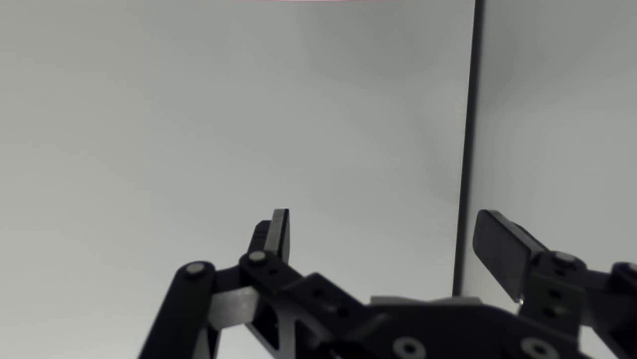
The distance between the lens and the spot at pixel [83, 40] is 0.290 m.
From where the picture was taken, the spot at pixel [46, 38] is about 0.292 m away.
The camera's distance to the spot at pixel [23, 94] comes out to 0.297 m.
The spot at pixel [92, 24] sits 0.288 m from the camera.
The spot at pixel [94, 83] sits 0.291 m from the camera.
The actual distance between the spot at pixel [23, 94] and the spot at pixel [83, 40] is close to 0.073 m.
